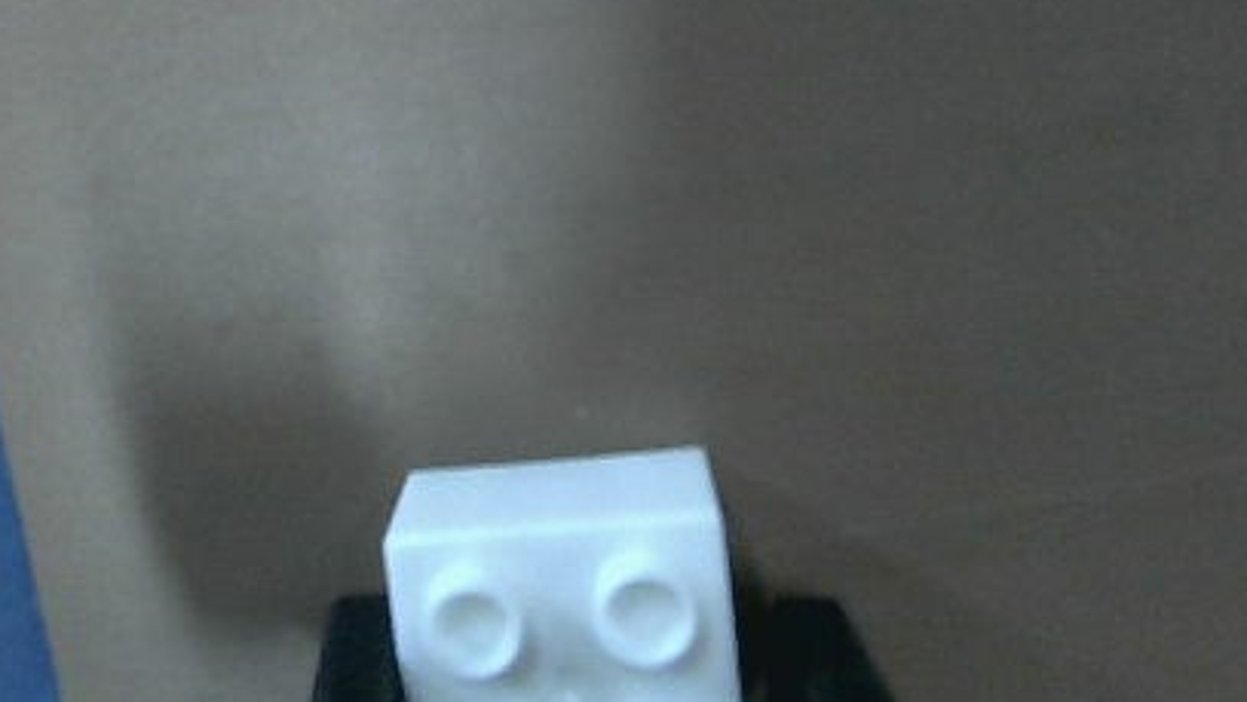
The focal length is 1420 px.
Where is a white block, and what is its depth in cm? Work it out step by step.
Pixel: (562, 623)
Edge pixels: (402, 665), (732, 637)
Apparent size = √((732 − 402)² + (665 − 637)²) = 331 px
Real size ≈ 3.2 cm
Depth = focal length × real size / apparent size = 1420 × 3.2 / 331 = 13.7 cm
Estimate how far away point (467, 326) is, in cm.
15.3
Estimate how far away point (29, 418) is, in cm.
15.8
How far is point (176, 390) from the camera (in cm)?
15.6
